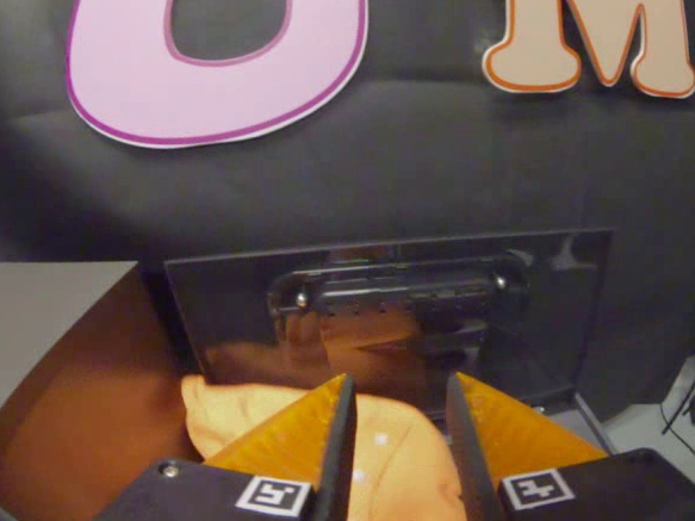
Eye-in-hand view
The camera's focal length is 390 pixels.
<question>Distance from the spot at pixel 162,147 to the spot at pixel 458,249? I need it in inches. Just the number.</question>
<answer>10.0</answer>
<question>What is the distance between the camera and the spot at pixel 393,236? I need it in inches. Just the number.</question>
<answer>13.9</answer>
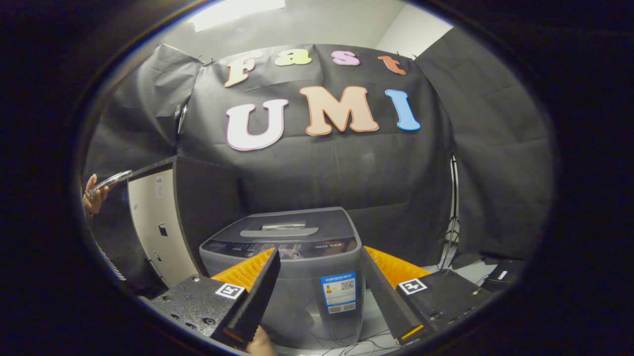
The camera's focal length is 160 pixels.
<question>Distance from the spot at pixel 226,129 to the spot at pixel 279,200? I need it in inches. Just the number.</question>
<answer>13.8</answer>
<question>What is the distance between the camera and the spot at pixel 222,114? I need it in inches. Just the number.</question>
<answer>18.5</answer>
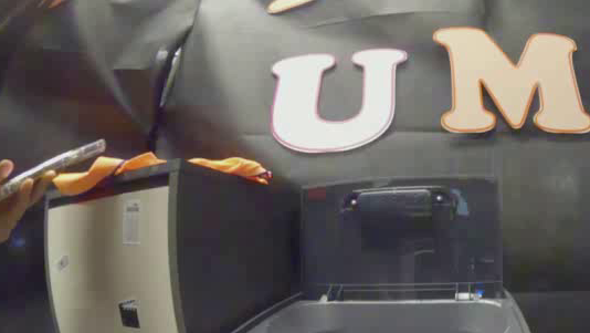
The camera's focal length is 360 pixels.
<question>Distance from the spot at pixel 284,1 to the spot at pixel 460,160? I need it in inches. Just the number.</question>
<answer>30.2</answer>
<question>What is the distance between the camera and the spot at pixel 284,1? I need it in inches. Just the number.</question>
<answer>39.6</answer>
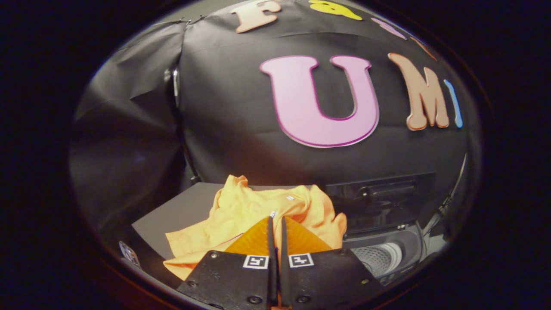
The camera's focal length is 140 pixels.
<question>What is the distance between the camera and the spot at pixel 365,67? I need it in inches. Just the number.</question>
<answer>12.2</answer>
